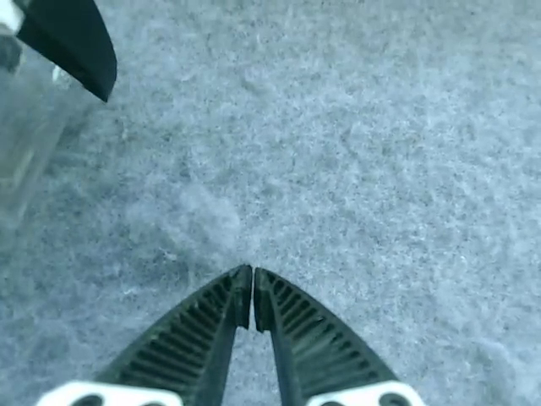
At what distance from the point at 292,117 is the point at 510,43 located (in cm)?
12.9

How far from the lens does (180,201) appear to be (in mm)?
164

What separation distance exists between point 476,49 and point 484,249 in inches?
4.21

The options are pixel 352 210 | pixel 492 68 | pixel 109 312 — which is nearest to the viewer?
pixel 109 312

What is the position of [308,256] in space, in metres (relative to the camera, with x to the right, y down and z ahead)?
(0.012, 0.023, 0.162)

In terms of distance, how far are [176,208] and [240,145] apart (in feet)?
0.13

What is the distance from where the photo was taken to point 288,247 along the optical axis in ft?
0.53

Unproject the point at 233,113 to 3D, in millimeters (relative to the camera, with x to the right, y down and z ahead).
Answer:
(-22, -42, 179)

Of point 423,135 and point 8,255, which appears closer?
point 8,255

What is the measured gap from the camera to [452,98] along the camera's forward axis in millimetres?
191

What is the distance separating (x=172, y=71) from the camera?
0.18 metres

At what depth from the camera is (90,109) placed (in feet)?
0.57

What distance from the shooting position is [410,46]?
19.8cm

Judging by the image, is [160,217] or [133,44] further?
[133,44]

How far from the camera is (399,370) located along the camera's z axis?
15.2 cm

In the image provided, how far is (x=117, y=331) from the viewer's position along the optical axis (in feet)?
0.48

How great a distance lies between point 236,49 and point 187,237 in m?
0.10

